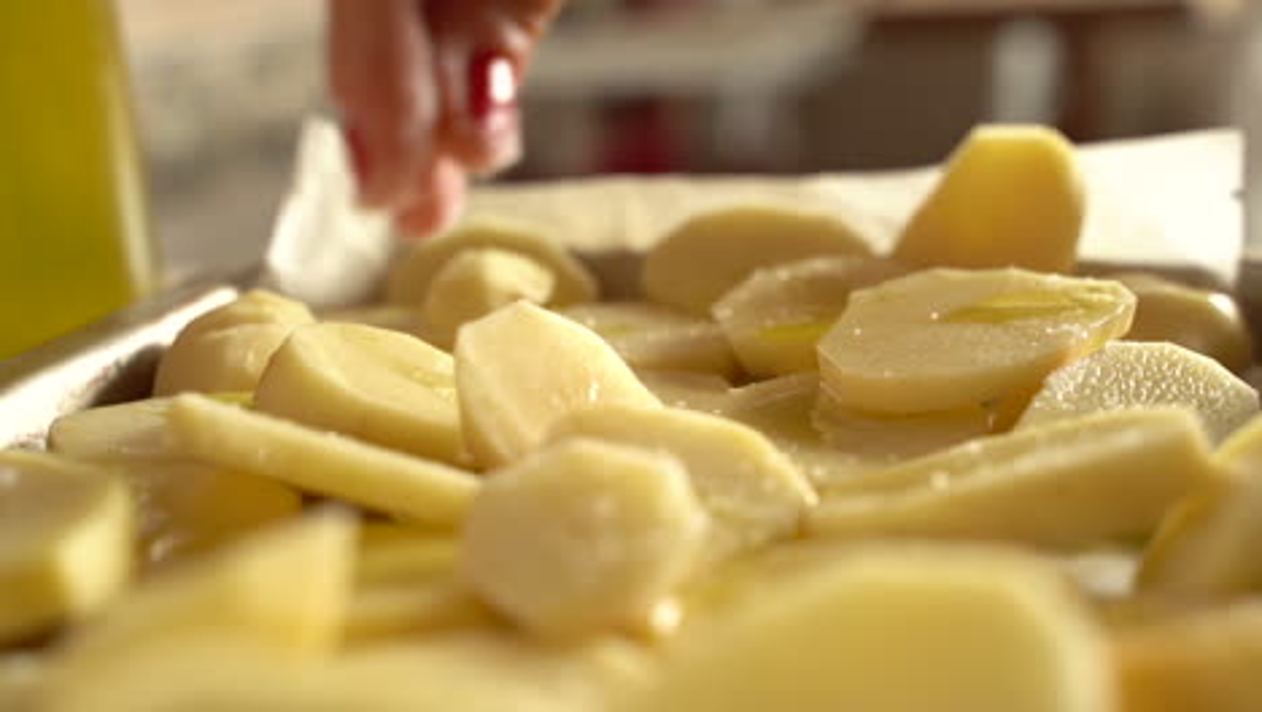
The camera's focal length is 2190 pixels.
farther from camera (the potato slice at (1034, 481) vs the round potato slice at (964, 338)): The round potato slice.
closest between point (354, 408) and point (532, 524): Point (532, 524).
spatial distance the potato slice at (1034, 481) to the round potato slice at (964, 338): 7.9 centimeters.
